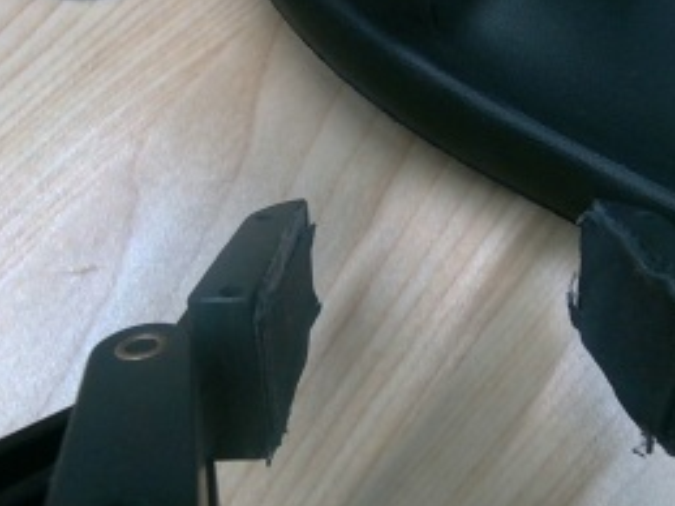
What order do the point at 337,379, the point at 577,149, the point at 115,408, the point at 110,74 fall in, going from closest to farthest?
the point at 115,408
the point at 577,149
the point at 337,379
the point at 110,74

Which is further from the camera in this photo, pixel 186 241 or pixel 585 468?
pixel 186 241

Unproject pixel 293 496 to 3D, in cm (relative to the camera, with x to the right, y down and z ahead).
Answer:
(-0.8, 4.8, 11.3)

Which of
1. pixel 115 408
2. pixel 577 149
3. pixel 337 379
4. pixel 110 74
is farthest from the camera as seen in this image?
pixel 110 74

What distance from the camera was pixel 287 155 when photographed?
128 mm

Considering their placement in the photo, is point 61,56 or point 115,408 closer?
point 115,408

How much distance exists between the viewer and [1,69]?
141mm

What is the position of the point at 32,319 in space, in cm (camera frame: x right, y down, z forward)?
(-6.4, 1.4, 12.8)

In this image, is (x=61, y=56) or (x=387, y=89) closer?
(x=387, y=89)

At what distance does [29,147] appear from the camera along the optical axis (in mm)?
136

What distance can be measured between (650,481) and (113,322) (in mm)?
114

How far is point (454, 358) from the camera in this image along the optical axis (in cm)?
11.4

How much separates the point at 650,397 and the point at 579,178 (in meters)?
0.04

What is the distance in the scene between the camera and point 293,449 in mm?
115

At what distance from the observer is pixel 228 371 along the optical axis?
0.251 ft

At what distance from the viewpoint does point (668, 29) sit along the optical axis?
0.11m

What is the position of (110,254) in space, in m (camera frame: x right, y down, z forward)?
(-0.048, 0.000, 0.129)

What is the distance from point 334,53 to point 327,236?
0.04 m

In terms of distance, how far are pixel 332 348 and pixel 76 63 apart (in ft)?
0.29

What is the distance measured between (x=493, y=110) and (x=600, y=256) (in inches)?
1.38

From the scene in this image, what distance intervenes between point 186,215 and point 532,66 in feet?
0.26

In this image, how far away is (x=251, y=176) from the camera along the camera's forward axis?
128 millimetres

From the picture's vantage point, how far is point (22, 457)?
0.07 meters
